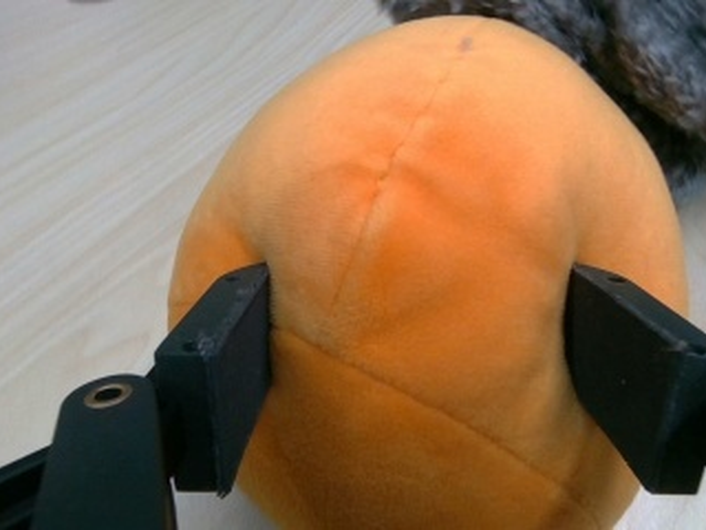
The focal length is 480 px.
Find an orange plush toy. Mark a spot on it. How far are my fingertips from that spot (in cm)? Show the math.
Where the fingertips would meet: pixel (415, 297), depth ≈ 11.4 cm
Orange plush toy: pixel (442, 171), depth ≈ 8.1 cm
Ahead = object depth - fingertip depth = 8.1 - 11.4 = -3.3 cm
Right of the fingertips ≈ 0.2 cm
Down from the fingertips ≈ -2.3 cm
Total distance = sqrt(ahead^2 + right^2 + down^2) = sqrt((-3.3)^2 + 0.2^2 + (-2.3)^2) = 4.0 cm
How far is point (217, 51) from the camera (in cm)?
30.3
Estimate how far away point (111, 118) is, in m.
0.26
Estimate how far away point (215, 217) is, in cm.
9.7
